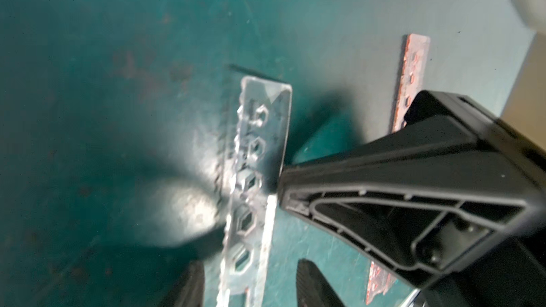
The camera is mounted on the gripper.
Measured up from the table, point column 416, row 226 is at 4 cm.
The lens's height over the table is 7 cm.
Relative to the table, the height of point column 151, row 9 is 0 cm.
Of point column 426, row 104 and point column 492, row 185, point column 426, row 104 is lower.
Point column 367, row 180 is 3 cm above the table.
